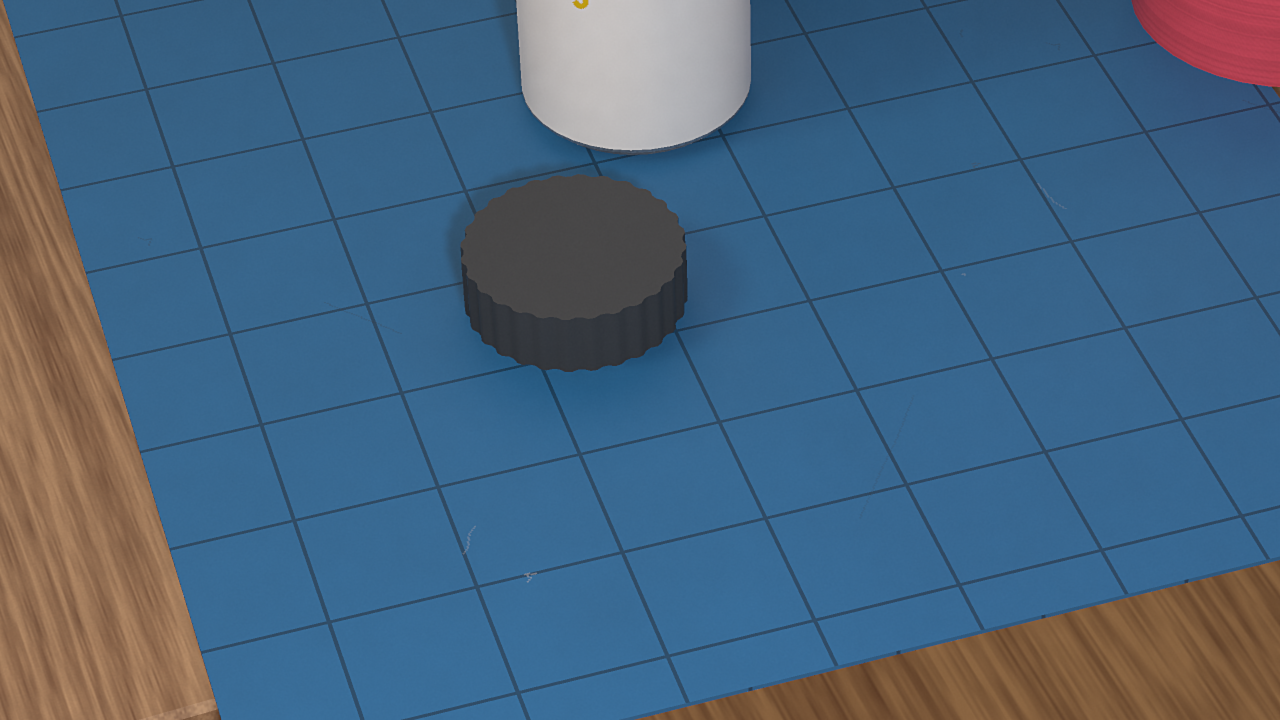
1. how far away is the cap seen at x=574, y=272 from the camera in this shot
99 centimetres
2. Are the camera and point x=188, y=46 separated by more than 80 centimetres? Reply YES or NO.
YES
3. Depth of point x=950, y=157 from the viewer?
105 centimetres
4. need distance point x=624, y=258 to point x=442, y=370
6 centimetres
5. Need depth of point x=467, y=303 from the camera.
100 centimetres
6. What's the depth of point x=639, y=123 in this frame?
104 centimetres
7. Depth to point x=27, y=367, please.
99 centimetres
